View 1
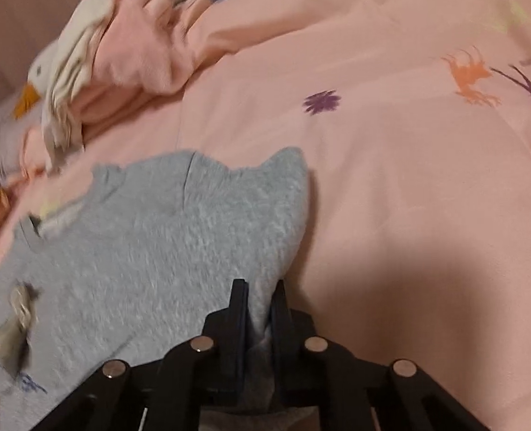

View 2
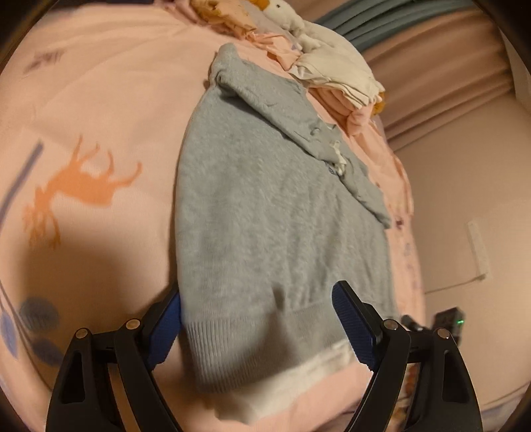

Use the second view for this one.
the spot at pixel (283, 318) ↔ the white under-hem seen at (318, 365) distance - 2.1 inches.
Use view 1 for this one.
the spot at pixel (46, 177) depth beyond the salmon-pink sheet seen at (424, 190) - 9.2 inches.
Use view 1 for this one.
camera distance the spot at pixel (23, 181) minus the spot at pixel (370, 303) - 12.0 inches.
